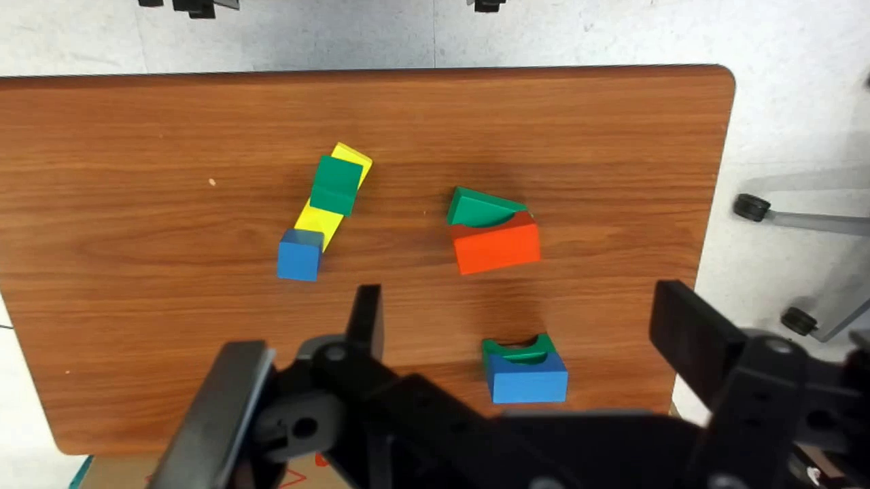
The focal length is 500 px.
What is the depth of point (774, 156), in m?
1.297
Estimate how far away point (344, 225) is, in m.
0.408
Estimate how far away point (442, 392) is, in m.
0.093
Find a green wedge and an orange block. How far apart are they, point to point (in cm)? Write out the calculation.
Green wedge: at (484, 206), depth ~ 38.4 cm
Orange block: at (499, 246), depth ~ 37.5 cm
Difference across the image ~ 3.3 cm
Depth difference = 38.4 - 37.5 = 0.9 cm
Total distance = sqrt(difference across the image**2 + depth difference**2) = sqrt(3.3**2 + 0.9**2) = 3.4 cm
